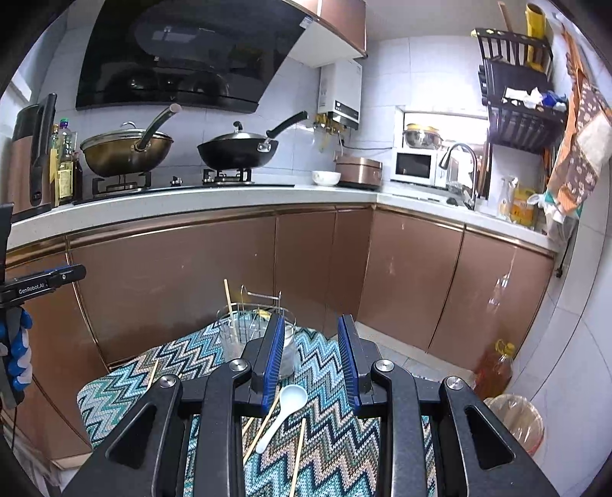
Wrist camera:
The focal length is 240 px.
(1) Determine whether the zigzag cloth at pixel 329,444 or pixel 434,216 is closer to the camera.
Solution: zigzag cloth at pixel 329,444
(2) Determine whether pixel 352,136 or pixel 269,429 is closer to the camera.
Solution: pixel 269,429
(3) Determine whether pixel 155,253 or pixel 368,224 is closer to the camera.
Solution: pixel 155,253
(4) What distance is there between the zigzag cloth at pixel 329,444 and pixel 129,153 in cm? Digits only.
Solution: 79.6
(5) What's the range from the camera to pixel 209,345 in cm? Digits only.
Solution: 49.5
